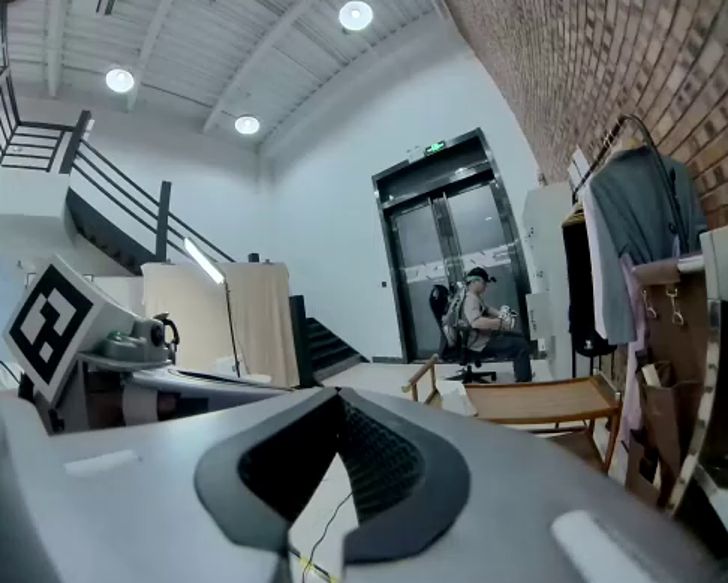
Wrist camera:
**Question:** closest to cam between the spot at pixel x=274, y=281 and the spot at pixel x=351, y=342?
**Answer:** the spot at pixel x=274, y=281

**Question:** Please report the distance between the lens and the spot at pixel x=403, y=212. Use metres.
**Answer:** 3.73 meters

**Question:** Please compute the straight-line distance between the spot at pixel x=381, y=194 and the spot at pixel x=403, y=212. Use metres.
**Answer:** 0.50 meters

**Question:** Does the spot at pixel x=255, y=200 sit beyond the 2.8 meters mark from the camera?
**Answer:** yes

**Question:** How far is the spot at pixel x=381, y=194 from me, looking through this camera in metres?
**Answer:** 3.72 meters

